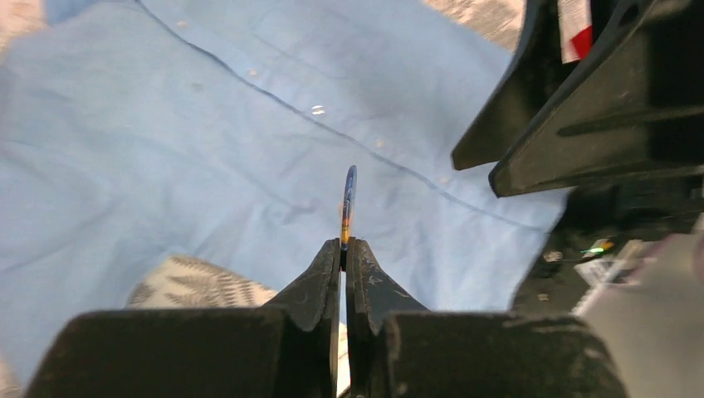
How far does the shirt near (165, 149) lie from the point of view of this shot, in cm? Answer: 38.0 centimetres.
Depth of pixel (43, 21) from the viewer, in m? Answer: 0.391 metres.
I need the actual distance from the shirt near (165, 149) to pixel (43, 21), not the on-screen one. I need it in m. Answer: 0.202 metres.
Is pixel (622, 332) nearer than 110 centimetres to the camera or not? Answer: Yes.
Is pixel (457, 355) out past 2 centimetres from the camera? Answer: Yes.
